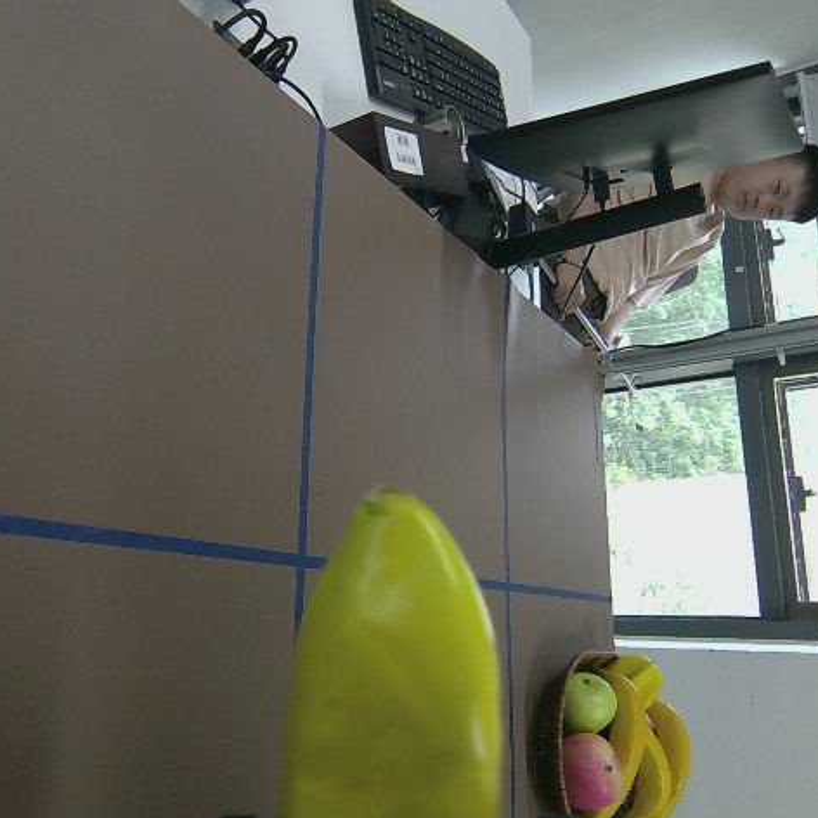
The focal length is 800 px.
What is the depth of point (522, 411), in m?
1.06
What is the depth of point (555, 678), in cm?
104.5
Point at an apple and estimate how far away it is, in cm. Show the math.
Pixel: (591, 766)
Edges: (564, 772), (621, 772)
Size in the image = 621 − 564 = 57 px
Real size ≈ 6.6 cm
Distance = focal length × real size ÷ size in the image = 800 × 6.6 ÷ 57 = 92.6 cm
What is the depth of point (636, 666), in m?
1.09
